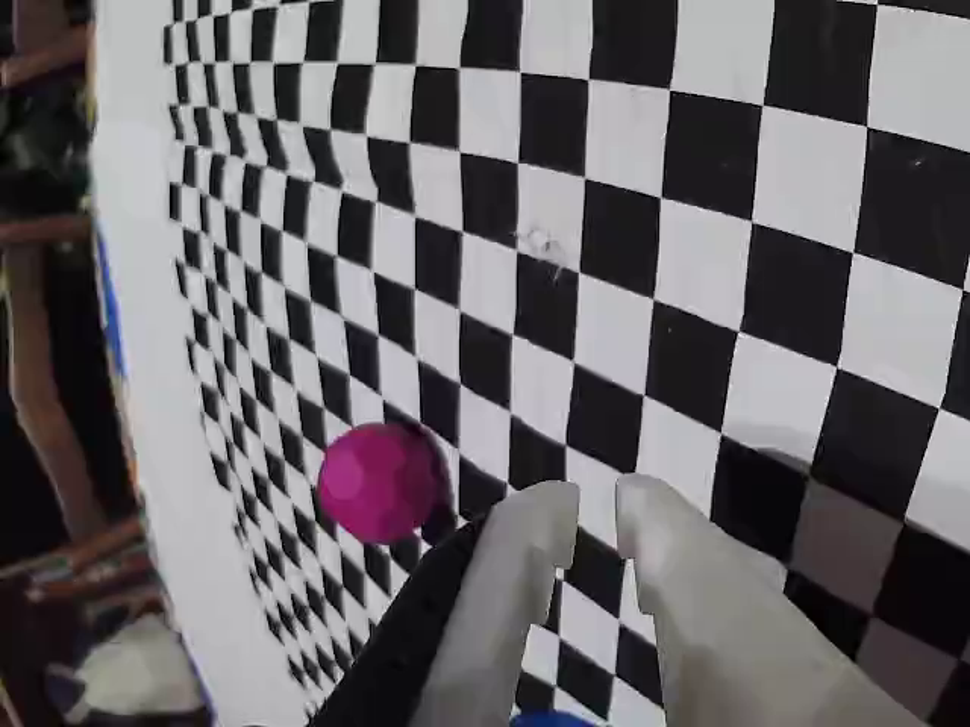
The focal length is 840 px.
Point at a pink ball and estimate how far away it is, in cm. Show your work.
Location: (379, 485)
Endpoints: (326, 455), (430, 507)
Apparent size = sqrt((430 - 326)**2 + (507 - 455)**2) = 116 px
Real size ~ 3.2 cm
Depth = focal length * real size / apparent size = 840 * 3.2 / 116 = 23.2 cm
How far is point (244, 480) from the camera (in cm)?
37.6
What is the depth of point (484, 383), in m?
0.20
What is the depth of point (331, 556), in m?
0.32
